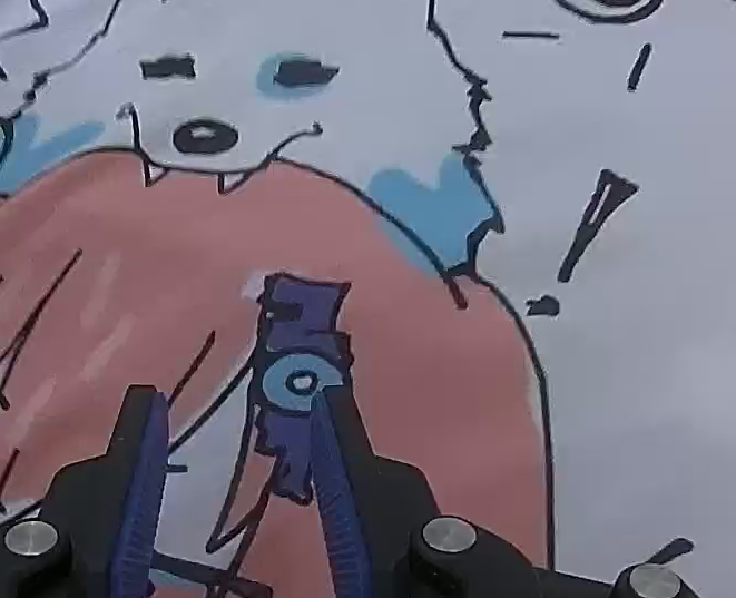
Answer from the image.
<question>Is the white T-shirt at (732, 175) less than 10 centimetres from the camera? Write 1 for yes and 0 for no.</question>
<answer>0</answer>
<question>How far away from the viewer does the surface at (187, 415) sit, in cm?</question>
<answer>17 centimetres</answer>
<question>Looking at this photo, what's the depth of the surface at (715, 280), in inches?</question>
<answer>6 inches</answer>
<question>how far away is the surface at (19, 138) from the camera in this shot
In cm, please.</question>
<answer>21 centimetres</answer>
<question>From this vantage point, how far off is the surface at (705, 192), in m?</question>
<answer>0.17 metres</answer>
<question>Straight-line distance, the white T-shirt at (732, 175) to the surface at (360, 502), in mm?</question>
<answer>142 millimetres</answer>
